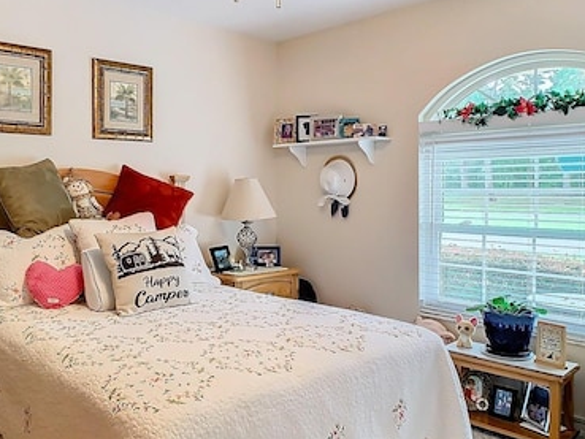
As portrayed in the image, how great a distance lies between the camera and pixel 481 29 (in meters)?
3.36

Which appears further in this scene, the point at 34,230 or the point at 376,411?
the point at 34,230

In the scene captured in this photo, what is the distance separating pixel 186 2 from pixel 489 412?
3.09 m

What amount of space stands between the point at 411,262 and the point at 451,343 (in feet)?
1.93

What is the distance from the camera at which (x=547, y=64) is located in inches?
127

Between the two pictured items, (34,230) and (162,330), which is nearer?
(162,330)

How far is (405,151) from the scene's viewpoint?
3.74 meters

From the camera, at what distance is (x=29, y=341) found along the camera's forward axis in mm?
1986

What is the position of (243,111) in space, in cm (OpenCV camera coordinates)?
(-41, -88, 424)

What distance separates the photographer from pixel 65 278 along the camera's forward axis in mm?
2491

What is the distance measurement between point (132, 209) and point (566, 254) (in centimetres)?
255

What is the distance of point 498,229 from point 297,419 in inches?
88.2

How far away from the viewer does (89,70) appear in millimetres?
3253

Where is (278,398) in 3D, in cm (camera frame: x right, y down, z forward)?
(-5, 54, 164)

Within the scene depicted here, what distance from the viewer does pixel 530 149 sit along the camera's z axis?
3.30 metres

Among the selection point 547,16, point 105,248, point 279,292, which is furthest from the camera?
point 279,292

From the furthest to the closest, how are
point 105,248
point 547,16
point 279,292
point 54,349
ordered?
point 279,292, point 547,16, point 105,248, point 54,349

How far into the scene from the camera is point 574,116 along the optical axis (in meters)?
3.10

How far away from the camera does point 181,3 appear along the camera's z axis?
3.43 m

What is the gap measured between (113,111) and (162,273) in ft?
4.69

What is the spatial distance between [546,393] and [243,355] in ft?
6.25

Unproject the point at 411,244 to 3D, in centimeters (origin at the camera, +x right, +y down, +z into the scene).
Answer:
(79, 17, 374)

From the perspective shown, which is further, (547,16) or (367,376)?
(547,16)
